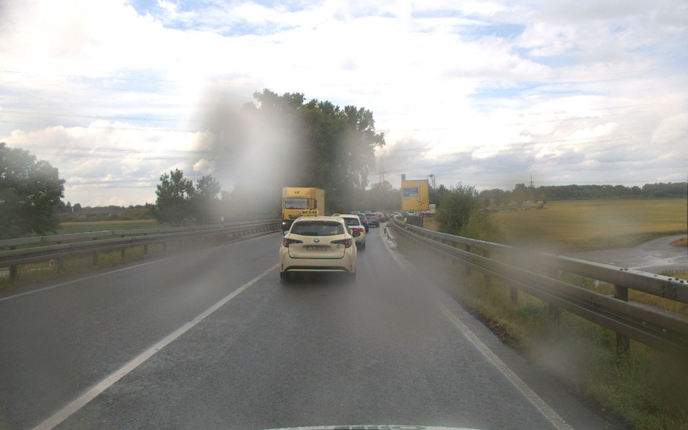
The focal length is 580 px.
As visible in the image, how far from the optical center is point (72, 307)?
9188 mm

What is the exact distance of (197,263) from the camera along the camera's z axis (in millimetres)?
17154

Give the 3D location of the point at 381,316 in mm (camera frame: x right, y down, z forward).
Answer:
(472, 1502, 8700)

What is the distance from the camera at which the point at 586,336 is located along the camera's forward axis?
21.8 ft

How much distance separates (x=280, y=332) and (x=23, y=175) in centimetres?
4376

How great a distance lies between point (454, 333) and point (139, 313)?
4.82m

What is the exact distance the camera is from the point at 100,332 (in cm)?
750

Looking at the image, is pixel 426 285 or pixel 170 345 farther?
pixel 426 285

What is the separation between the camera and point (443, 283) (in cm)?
1243

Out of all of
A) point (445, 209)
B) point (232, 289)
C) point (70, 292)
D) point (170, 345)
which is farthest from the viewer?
point (445, 209)

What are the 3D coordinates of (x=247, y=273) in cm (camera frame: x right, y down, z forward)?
(-258, 150, 1461)

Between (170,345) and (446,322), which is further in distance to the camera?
(446,322)

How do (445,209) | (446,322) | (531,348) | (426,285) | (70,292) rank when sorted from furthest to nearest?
1. (445,209)
2. (426,285)
3. (70,292)
4. (446,322)
5. (531,348)

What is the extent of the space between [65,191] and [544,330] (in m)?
44.9

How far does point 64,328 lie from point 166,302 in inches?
91.1

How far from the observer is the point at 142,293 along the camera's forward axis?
1090 centimetres

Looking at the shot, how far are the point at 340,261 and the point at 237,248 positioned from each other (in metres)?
13.6

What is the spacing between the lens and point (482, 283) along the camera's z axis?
1155 cm

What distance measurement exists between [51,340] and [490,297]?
21.4 ft

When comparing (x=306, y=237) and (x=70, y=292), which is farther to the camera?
(x=306, y=237)

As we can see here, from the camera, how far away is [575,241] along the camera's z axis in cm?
7241

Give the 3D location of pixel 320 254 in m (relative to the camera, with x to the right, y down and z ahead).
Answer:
(-0.63, 0.88, 12.38)

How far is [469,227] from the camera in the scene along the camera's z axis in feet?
81.1
